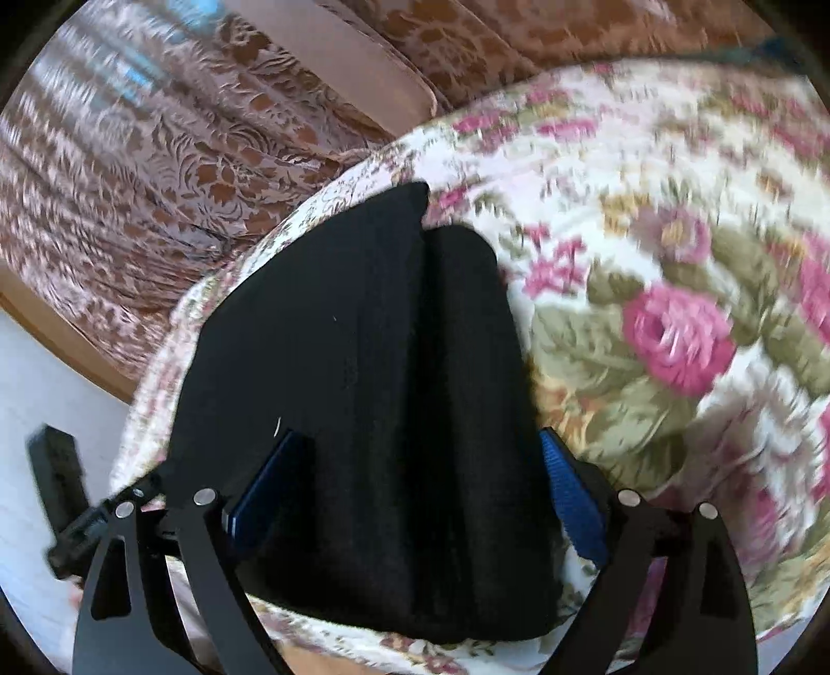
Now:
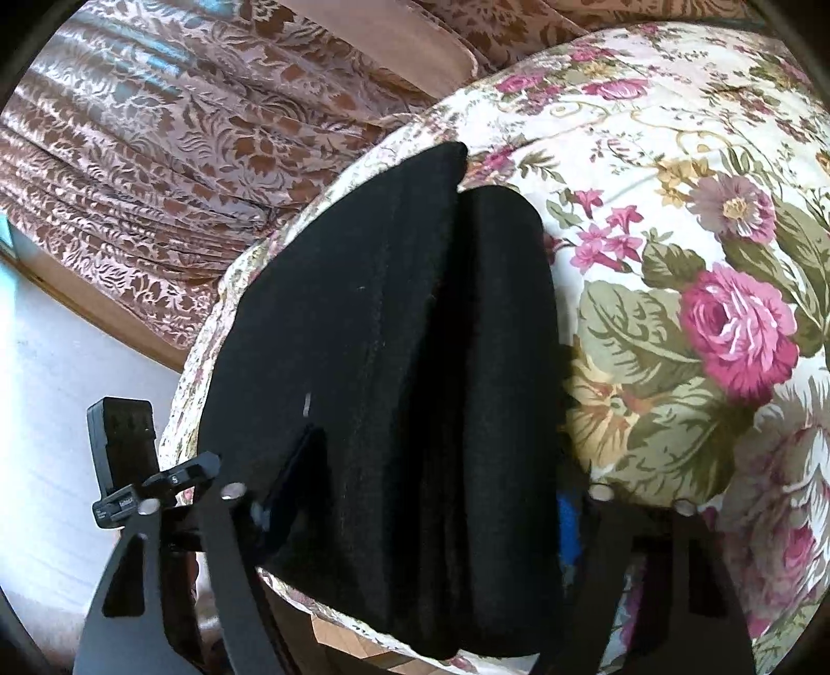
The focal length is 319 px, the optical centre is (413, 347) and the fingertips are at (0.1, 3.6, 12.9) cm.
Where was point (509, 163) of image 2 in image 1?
[464, 201]
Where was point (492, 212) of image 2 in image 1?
[456, 247]
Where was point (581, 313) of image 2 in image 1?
[533, 334]
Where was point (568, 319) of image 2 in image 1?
[523, 339]
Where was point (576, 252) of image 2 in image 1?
[527, 280]
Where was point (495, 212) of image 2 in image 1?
[459, 247]
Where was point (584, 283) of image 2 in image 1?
[535, 308]
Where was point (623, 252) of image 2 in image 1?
[569, 278]
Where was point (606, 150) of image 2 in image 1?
[554, 188]
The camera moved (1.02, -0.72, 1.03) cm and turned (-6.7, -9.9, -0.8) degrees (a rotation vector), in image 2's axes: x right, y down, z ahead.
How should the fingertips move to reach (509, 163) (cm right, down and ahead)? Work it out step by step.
Same point in image 1: (464, 201)
Lens distortion: too large to triangulate
Estimated depth ≈ 19.5 cm
Right of the camera ≈ 6.9 cm
Down from the camera ≈ -13.3 cm
From the fingertips = (right, down, depth) - fingertips = (6.9, -13.3, 19.5) - (0.1, 3.6, 12.9) = (6.8, -16.9, 6.6) cm
Is that point where the fingertips would close? no
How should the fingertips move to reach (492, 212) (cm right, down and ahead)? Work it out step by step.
Same point in image 1: (456, 247)
Lens distortion: too large to triangulate
Estimated depth ≈ 11.9 cm
Right of the camera ≈ 3.2 cm
Down from the camera ≈ -5.5 cm
From the fingertips = (right, down, depth) - fingertips = (3.2, -5.5, 11.9) - (0.1, 3.6, 12.9) = (3.1, -9.1, -1.0) cm
Is that point where the fingertips would close? no
